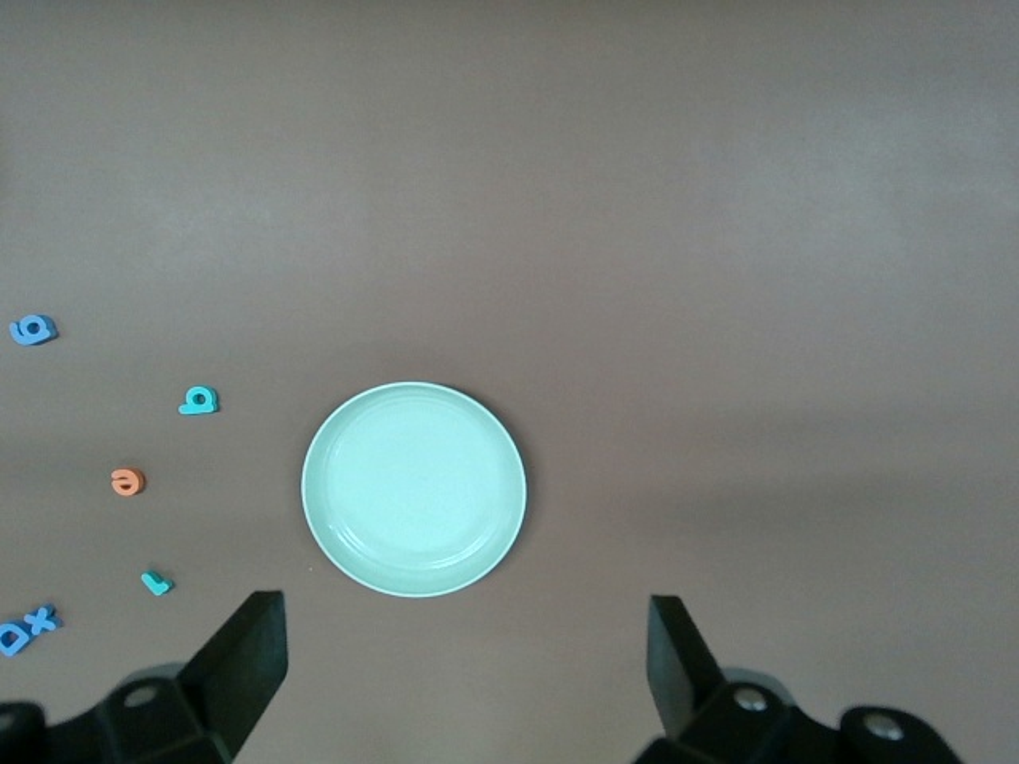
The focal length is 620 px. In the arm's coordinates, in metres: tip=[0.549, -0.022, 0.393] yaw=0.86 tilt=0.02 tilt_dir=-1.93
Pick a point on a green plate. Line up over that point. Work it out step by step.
Green plate: pixel (414, 491)
Going straight down, the gripper lands at: (504, 397)
Offset right in the picture: about -0.082 m
Offset up in the picture: about -0.087 m
Picture right, in the arm's axes = (cos(yaw), sin(yaw)) = (cos(0.86), sin(0.86)) = (0.652, 0.758)
Picture up, in the arm's axes = (-sin(yaw), cos(yaw)) = (-0.758, 0.652)
Move = offset right * picture right + offset up * picture up = -0.082 * (0.652, 0.758) + (-0.087) * (-0.758, 0.652) = (0.012, -0.119) m
Target = tip + move = (0.549, -0.022) + (0.012, -0.119) = (0.561, -0.141) m
Length of the move = sqrt(0.012^2 + (-0.119)^2) = 0.120 m
Lined up already (within 0.02 m)? 0.120 >= 0.02, so no
